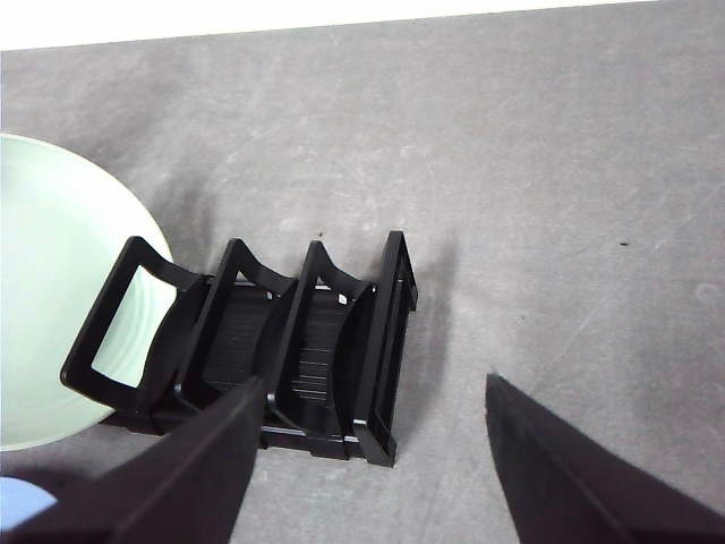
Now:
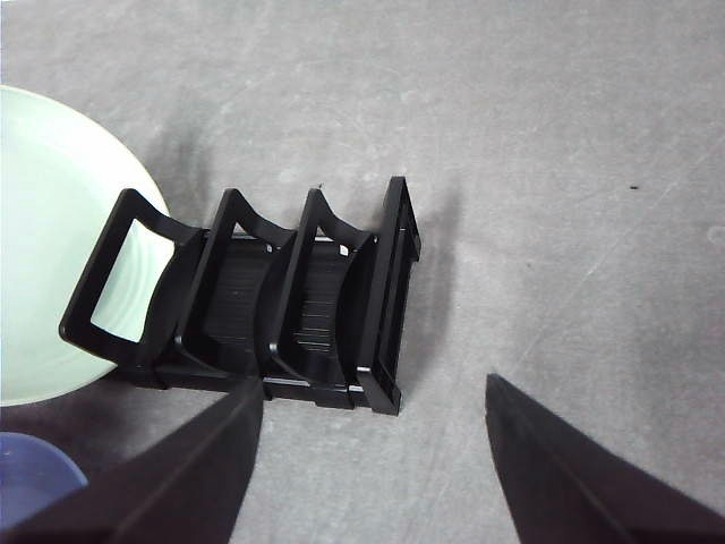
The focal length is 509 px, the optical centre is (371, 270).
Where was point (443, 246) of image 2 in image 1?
[439, 297]
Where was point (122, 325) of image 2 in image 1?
[122, 370]
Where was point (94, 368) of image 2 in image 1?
[92, 413]
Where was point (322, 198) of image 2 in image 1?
[323, 249]
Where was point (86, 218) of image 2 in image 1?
[91, 262]
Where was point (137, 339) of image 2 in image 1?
[136, 384]
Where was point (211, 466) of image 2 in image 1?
on the gripper
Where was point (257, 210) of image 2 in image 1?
[258, 257]
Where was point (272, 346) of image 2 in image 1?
[270, 395]
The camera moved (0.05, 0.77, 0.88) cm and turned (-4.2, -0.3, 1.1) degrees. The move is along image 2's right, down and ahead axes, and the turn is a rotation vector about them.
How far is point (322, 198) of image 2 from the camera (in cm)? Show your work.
Same point in image 1: (323, 249)
Lens distortion: small
Corrected for the turn = (323, 249) rotated by (4.2, 0.3, -1.1) degrees = (325, 212)
Disparity in y = 212 − 198 = 14 px
Pixels from centre = 212 − 270 = -58 px
Depth = (focal length × move down − pixels from centre × move ahead) / disparity = (509 × 0.77 − (-58) × 0.88) / 14 = (391.93 − (-51.04)) / 14 = 442.97 / 14 = 31.6 cm
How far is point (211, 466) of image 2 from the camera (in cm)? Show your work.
Same point in image 1: it moves with the camera, so can't triangulate
Depth ≈ 9.2 cm
